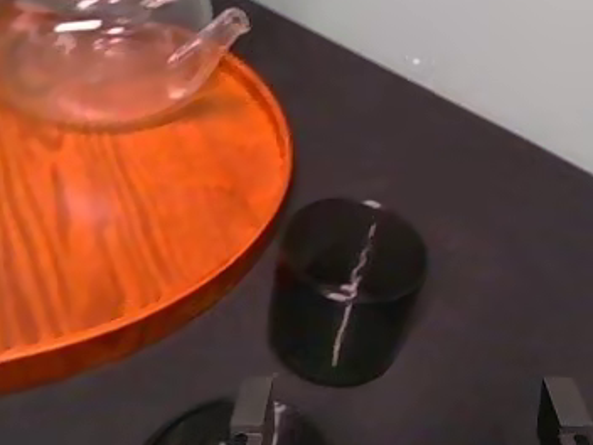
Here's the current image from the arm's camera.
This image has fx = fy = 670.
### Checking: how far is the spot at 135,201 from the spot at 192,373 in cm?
Somewhere around 11.5 cm.

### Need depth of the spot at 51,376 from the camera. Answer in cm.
The camera is 28.4 cm from the spot at 51,376.

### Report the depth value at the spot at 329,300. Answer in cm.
Close to 26.8 cm.

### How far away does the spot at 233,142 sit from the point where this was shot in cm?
Close to 42.3 cm.

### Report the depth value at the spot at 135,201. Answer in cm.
It's roughly 37.2 cm from the lens.

